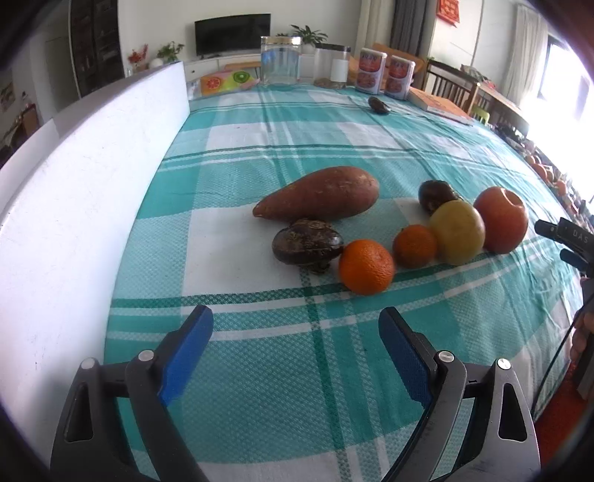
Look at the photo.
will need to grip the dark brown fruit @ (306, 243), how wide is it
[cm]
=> 2.9 cm.
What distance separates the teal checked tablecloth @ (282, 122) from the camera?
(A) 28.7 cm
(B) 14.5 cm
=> A
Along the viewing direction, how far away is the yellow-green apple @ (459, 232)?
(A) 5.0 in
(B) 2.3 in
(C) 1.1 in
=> A
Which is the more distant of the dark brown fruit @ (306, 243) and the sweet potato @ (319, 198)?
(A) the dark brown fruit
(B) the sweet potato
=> B
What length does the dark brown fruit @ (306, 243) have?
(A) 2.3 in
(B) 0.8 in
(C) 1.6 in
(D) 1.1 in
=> C
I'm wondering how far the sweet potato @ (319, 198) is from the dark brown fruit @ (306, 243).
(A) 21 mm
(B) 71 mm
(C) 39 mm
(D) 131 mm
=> C
